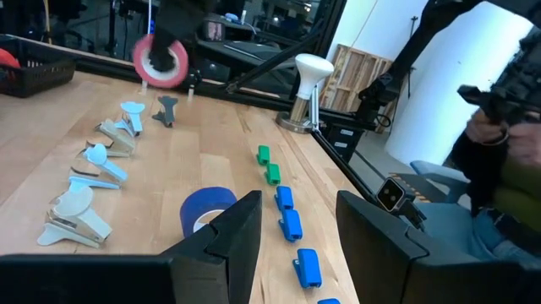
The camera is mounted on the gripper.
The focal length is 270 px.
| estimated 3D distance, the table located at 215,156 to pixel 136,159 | 12.7 centimeters. |
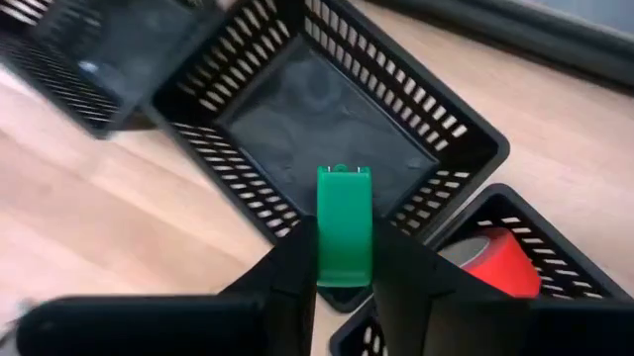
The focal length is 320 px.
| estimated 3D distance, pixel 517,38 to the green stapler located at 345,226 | 17.2 centimeters. |
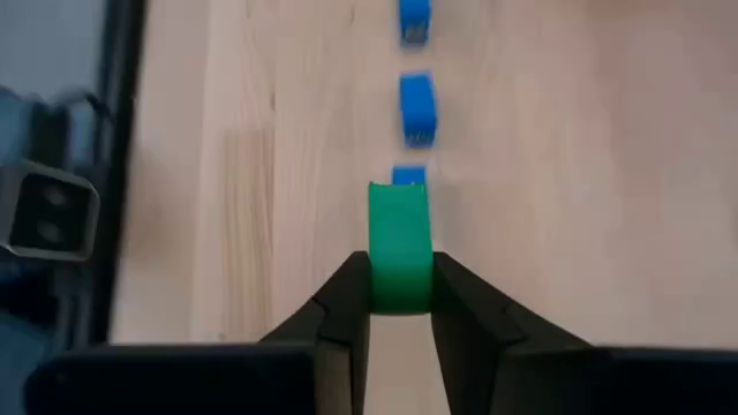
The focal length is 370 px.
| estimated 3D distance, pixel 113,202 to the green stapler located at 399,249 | 20.0 centimeters. |
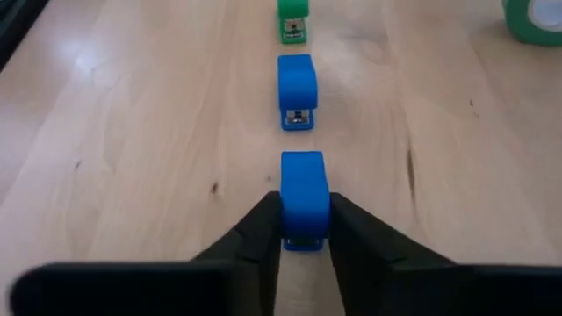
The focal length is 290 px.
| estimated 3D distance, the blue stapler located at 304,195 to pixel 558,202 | 10.9 centimeters. |
